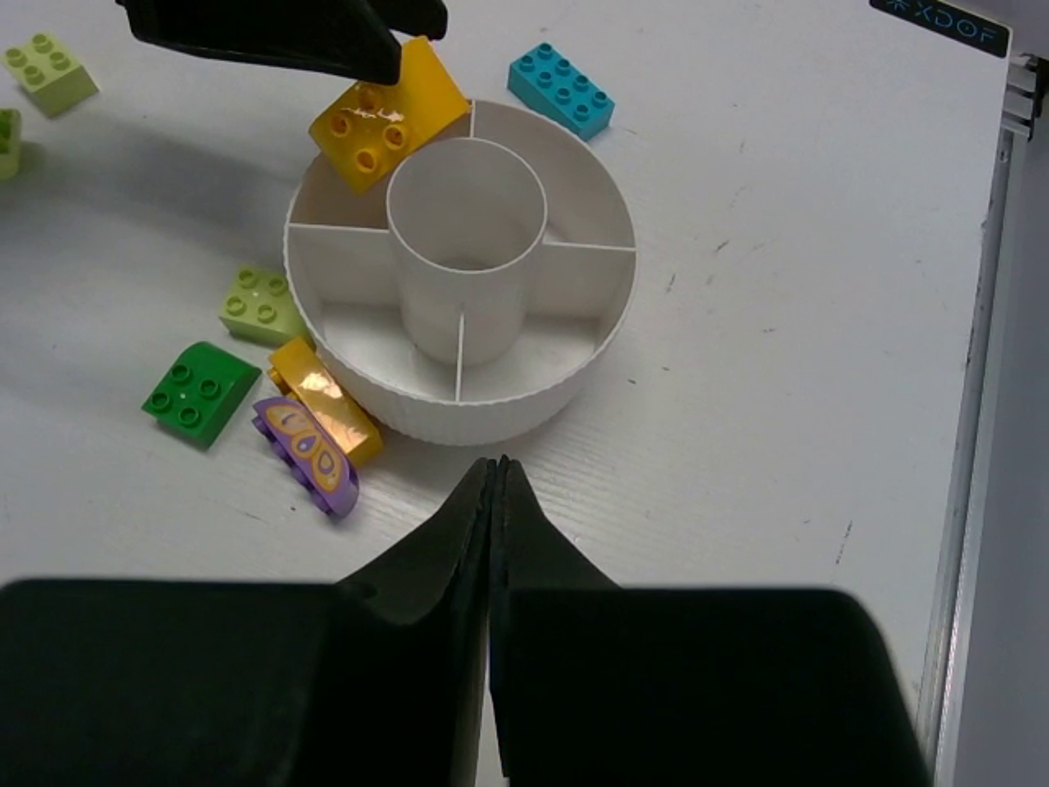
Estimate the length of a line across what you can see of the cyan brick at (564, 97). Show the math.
True size ≈ 6.9 cm
Endpoints: (518, 57), (601, 130)
Apparent size = sqrt((601 - 518)^2 + (130 - 57)^2) = 111 px
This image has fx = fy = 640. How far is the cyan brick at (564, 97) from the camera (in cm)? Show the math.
Depth = focal length * true size / apparent size = 640 * 6.9 / 111 = 39.8 cm
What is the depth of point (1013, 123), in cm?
47.7
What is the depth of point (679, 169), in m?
0.410
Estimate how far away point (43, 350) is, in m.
0.329
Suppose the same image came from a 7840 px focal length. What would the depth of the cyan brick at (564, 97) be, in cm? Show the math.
Depth = focal length * true size / apparent size = 7840 * 6.9 / 111 = 487.4 cm
